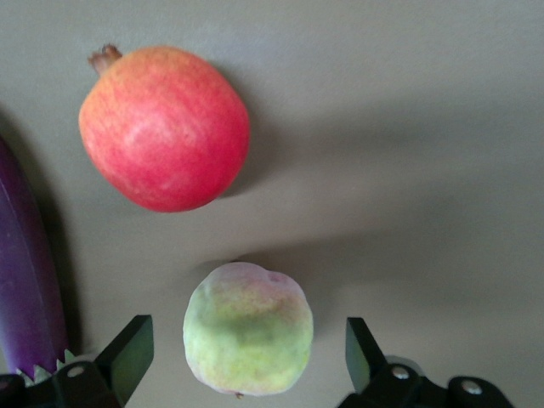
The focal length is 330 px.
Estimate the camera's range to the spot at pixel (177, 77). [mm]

The spot at pixel (177, 77) is at a depth of 133 millimeters.

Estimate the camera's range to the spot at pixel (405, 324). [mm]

The spot at pixel (405, 324) is at a depth of 235 millimeters.

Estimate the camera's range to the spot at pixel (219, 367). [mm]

The spot at pixel (219, 367) is at a depth of 170 millimeters.

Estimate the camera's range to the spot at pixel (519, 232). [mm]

The spot at pixel (519, 232) is at a depth of 210 millimeters.

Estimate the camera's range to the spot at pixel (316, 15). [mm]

The spot at pixel (316, 15) is at a depth of 180 millimeters.

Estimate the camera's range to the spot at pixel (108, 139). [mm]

The spot at pixel (108, 139) is at a depth of 131 millimeters.

